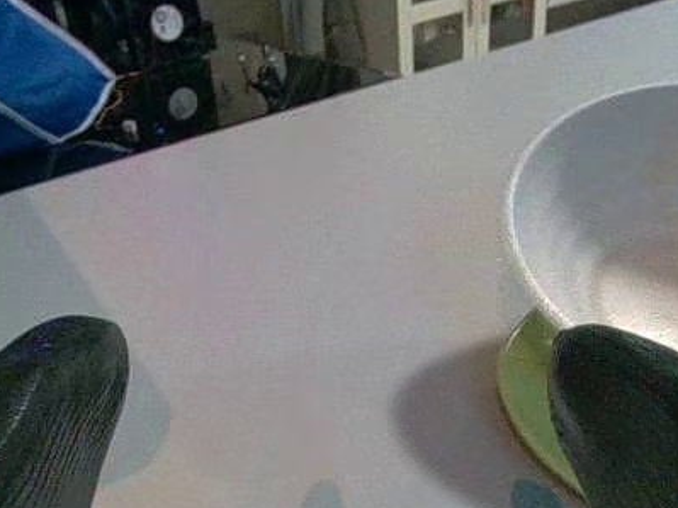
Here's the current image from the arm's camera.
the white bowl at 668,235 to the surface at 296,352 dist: 17.2 cm.
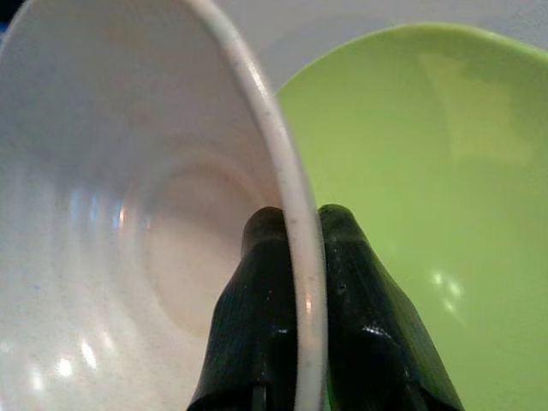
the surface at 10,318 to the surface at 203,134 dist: 11.4 cm.
